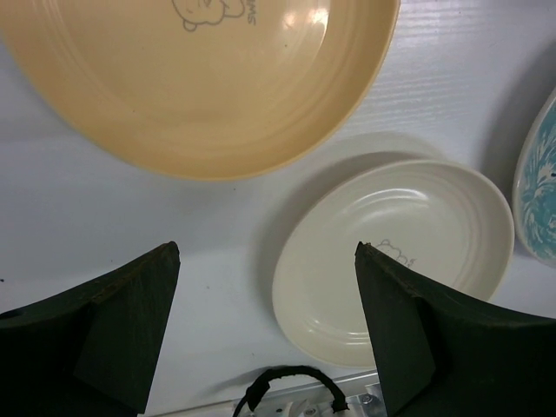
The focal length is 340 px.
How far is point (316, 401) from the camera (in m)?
0.34
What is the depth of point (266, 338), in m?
0.30
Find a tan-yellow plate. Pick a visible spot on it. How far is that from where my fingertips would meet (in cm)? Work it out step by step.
Where the fingertips would meet: at (265, 251), depth ≈ 14.9 cm
Tan-yellow plate: at (192, 89), depth ≈ 20.4 cm
Forward = object depth - fingertip depth = 20.4 - 14.9 = 5.5 cm
Right of the fingertips ≈ -4.7 cm
Down from the fingertips ≈ -9.0 cm
Total distance = sqrt(forward^2 + right^2 + down^2) = sqrt(5.5^2 + (-4.7)^2 + (-9.0)^2) = 11.5 cm
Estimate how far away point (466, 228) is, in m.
0.28
